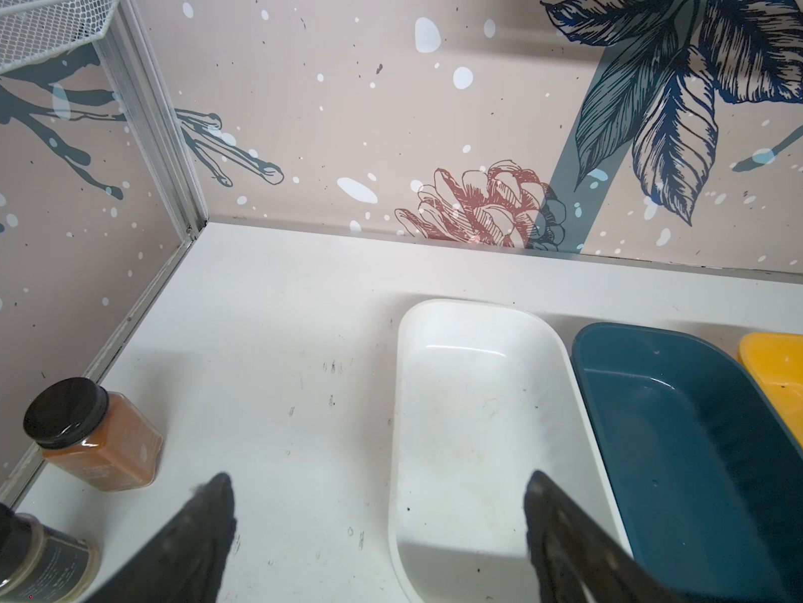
Whats the length of the orange-filled jar
Answer:
105 millimeters
From the camera, how far is the orange-filled jar?
Answer:
232 millimeters
